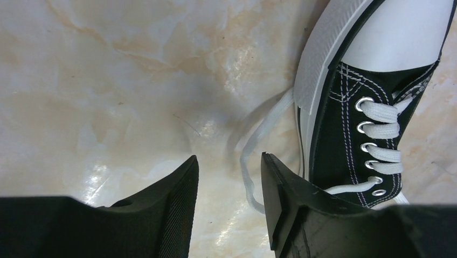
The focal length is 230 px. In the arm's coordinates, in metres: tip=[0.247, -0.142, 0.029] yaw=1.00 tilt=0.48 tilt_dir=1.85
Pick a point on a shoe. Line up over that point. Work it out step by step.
Shoe: pixel (370, 59)
Going straight down, the gripper lands at: (224, 144)
Gap right in the picture ≈ 0.065 m
Gap up in the picture ≈ 0.064 m
Picture right, in the arm's axes = (cos(yaw), sin(yaw)) = (cos(1.00), sin(1.00)) = (0.540, 0.841)
Picture up, in the arm's axes = (-sin(yaw), cos(yaw)) = (-0.841, 0.540)
Move = gap right × picture right + gap up × picture up = 0.065 × (0.540, 0.841) + 0.064 × (-0.841, 0.540) = (-0.019, 0.089) m
Target = tip + move = (0.247, -0.142) + (-0.019, 0.089) = (0.228, -0.053) m
Distance to move = √((-0.019)² + 0.089²) = 0.091 m
Already lined up (within 0.02 m)? 0.091 ≥ 0.02, so no
